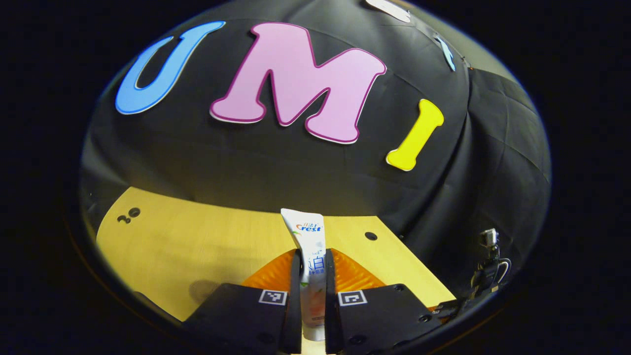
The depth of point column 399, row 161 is 50 centimetres.
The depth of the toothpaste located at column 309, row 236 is 13 centimetres.
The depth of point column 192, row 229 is 33 centimetres.
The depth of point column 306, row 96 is 31 centimetres.
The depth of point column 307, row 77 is 28 centimetres.
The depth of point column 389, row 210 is 67 centimetres.
